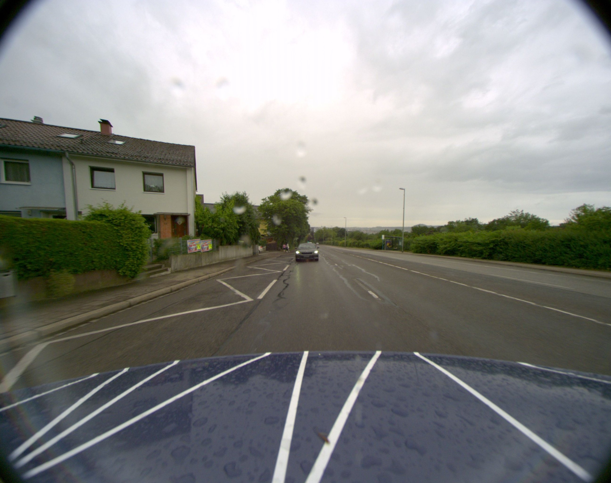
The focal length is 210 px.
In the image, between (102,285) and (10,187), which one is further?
(10,187)

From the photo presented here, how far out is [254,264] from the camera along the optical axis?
1621cm

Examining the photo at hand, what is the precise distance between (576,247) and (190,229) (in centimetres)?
2430

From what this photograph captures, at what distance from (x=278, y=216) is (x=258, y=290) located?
86.0 ft

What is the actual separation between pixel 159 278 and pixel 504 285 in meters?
13.8

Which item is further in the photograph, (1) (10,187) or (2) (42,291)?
(1) (10,187)

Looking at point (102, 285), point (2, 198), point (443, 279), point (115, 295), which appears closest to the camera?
point (115, 295)

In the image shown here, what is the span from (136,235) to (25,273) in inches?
124

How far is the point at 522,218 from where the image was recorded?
78.5 metres

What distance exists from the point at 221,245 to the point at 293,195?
2862 centimetres

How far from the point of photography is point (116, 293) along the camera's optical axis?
6.79m

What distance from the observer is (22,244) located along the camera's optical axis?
4788mm

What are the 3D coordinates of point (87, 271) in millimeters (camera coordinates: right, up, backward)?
(-6552, -835, -6407)

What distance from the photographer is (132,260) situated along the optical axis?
7808mm

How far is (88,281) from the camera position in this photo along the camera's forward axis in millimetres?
6526

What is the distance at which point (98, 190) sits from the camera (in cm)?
1291

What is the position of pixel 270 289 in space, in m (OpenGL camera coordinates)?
(-1.29, -1.60, -7.57)

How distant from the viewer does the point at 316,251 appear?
18087mm

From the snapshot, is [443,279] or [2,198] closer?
[443,279]

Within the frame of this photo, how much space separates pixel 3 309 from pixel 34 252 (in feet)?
4.27

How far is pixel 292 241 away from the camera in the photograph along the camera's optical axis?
1741 inches

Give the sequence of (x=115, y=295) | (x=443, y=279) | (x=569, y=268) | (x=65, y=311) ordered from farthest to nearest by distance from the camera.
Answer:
1. (x=569, y=268)
2. (x=443, y=279)
3. (x=115, y=295)
4. (x=65, y=311)

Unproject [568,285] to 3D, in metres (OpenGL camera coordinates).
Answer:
(10.00, -1.56, -8.20)
